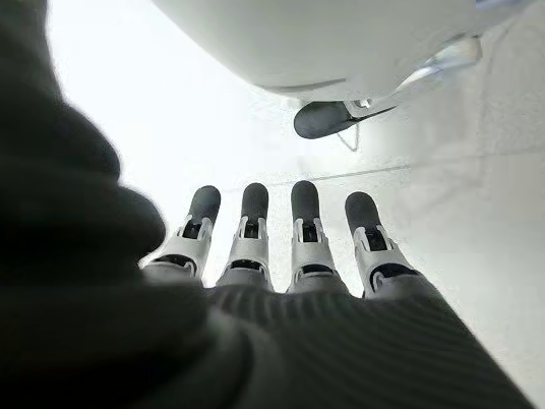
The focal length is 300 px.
Operator: Estimate depth: the spot at pixel (437, 188). I need it in centimetres. Roughly is fine. Tell me briefly.
Robot: Around 54 centimetres.
Operator: Estimate depth: the spot at pixel (280, 272). I need it in centimetres. Roughly is fine. Tell me briefly.
Robot: Around 65 centimetres.
Operator: Estimate depth: the spot at pixel (540, 314). I need it in centimetres. Roughly is fine. Tell me briefly.
Robot: Around 53 centimetres.
Operator: Estimate depth: the spot at pixel (526, 247). I need it in centimetres. Roughly is fine. Tell me briefly.
Robot: Around 52 centimetres.
Operator: Estimate depth: the spot at pixel (507, 286). I need it in centimetres. Roughly is fine. Tell me briefly.
Robot: Around 54 centimetres.
Operator: Estimate depth: the spot at pixel (231, 116). I need it in centimetres. Roughly is fine. Tell me briefly.
Robot: Around 62 centimetres.
Operator: Is the spot at pixel (466, 182) less than 29 centimetres away from where the picture was taken?
Robot: no
